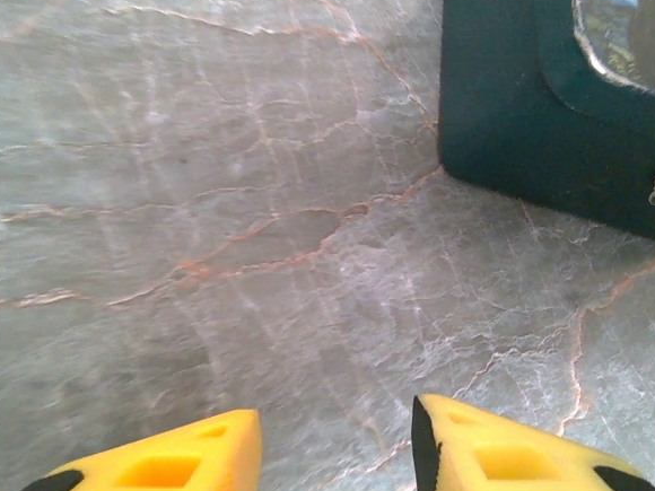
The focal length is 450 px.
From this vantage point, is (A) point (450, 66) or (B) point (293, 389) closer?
(B) point (293, 389)

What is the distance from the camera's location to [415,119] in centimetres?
19.5

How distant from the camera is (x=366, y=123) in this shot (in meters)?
0.185

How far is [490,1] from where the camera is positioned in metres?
0.169

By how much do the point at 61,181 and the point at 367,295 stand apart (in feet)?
0.359

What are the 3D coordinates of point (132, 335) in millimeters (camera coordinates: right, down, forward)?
(-60, 28, 136)

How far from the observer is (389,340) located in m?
0.164

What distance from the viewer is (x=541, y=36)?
0.437 feet

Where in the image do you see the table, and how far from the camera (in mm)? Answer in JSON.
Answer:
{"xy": [200, 209], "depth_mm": 153}

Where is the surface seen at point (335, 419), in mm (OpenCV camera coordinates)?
(3, 59, 150)

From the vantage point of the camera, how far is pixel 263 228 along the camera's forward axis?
159 millimetres

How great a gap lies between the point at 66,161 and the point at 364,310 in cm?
11.2

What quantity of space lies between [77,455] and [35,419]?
0.015m

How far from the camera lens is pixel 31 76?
0.478 ft

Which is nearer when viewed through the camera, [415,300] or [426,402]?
[426,402]

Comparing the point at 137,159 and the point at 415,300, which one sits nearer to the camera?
the point at 137,159

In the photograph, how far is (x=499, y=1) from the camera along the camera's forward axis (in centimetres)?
16.2

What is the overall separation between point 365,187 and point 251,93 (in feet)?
0.187
